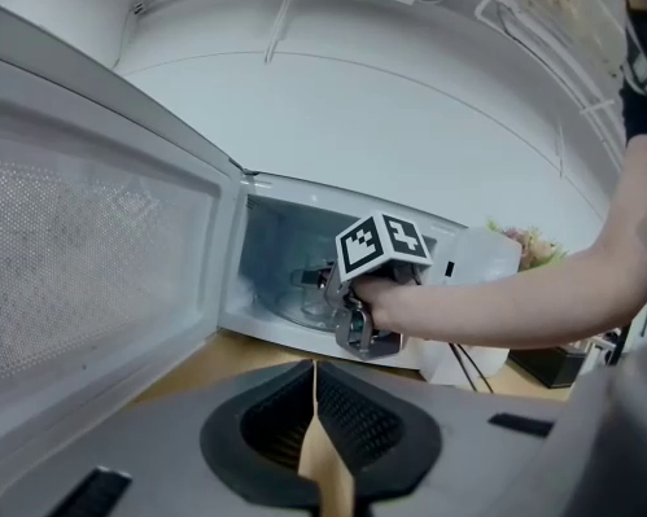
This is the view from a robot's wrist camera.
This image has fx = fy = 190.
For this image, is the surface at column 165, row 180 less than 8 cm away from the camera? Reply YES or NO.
NO.
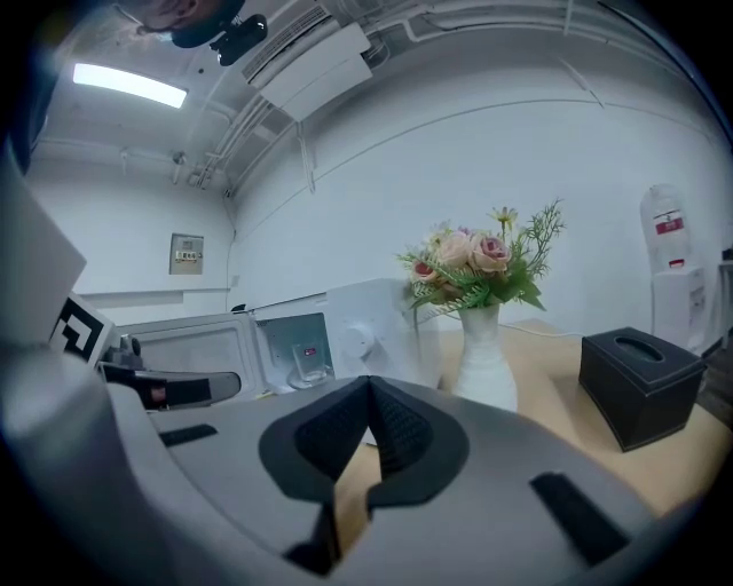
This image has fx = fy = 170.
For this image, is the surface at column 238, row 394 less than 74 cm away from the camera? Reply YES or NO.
YES.
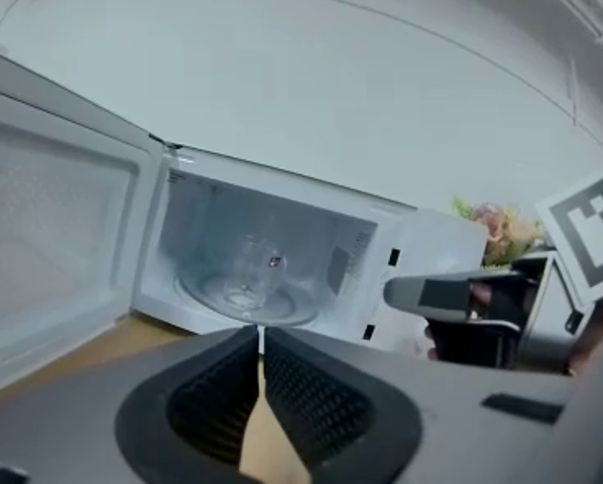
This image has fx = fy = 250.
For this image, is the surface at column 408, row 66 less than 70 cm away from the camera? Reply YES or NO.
NO.
